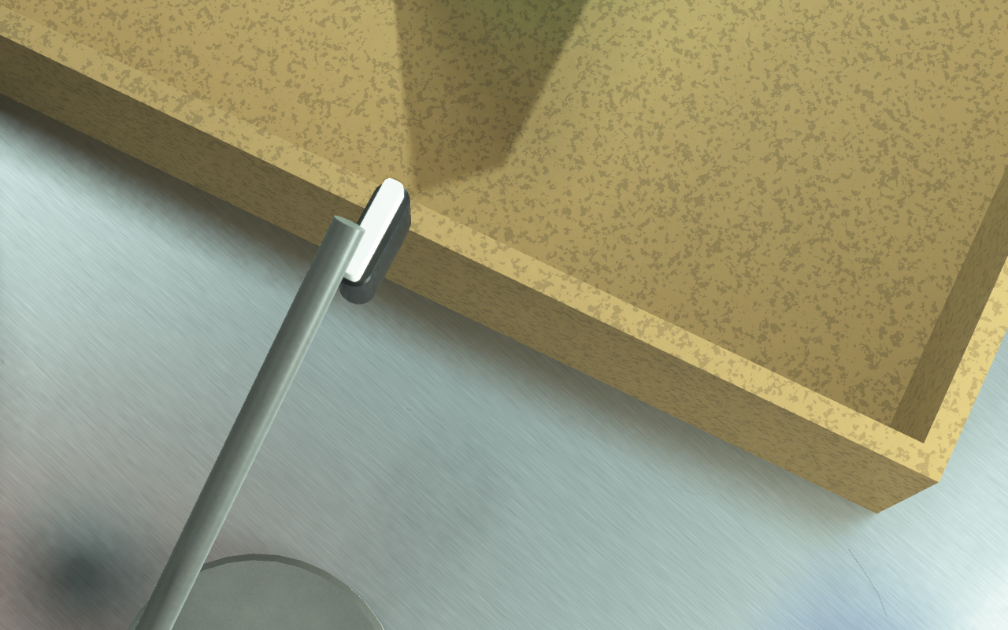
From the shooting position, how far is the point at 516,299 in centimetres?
75.1

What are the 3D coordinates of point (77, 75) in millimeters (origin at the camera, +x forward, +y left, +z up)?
(743, 168, 94)

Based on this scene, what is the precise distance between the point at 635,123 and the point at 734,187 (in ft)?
0.175

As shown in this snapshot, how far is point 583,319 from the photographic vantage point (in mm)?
727

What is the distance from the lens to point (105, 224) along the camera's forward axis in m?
0.846

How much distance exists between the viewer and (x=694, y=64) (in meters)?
0.858

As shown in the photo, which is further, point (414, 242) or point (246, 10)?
point (246, 10)

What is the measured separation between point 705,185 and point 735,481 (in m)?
0.133

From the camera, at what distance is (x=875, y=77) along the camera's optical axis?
2.811 feet

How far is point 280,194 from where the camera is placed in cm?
77.6

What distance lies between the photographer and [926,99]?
2.804 feet

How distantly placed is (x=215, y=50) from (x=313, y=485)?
204mm

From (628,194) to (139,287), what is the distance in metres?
0.222

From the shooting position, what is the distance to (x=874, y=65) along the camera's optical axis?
0.858 metres

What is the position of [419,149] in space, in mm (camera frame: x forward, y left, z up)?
(850, 38, 75)

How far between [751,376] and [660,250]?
142 millimetres

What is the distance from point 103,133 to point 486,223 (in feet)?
0.570

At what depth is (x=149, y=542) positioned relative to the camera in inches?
32.19

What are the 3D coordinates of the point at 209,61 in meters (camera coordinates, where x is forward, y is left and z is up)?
(0.859, 0.134, 0.116)
